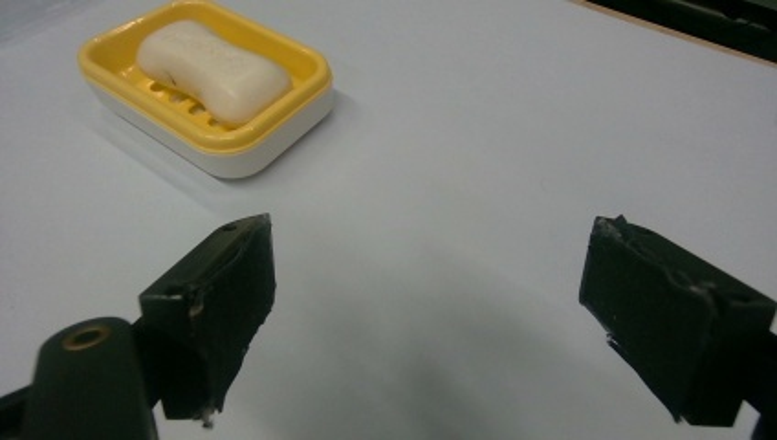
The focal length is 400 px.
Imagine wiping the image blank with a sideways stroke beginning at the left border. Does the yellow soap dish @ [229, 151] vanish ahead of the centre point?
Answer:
Yes
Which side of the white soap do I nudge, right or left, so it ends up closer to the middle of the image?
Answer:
Left
